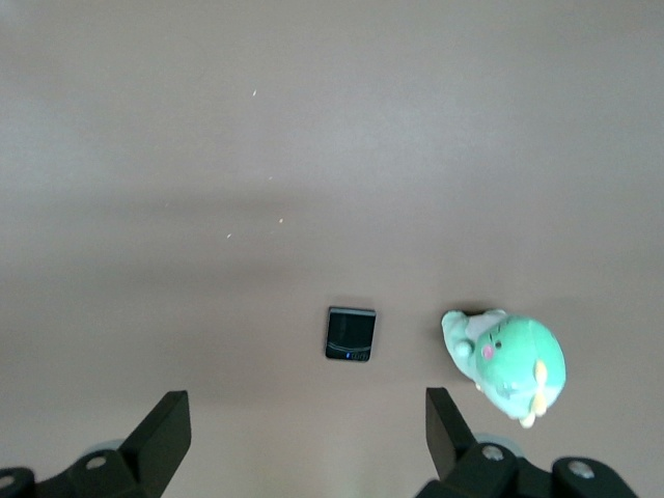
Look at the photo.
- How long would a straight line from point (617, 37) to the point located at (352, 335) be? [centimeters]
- about 56.9 centimetres
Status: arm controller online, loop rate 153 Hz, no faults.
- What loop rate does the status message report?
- The reported loop rate is 153 Hz.
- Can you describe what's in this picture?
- Two dark gripper fingers reach in from the bottom edge over a plain grey-beige surface, where a small black rectangular object and a mint-green plush toy are lying.
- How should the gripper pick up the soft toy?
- Close gently around its body, since it is soft and will squash easily.
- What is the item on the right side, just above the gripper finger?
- A mint-green plush toy
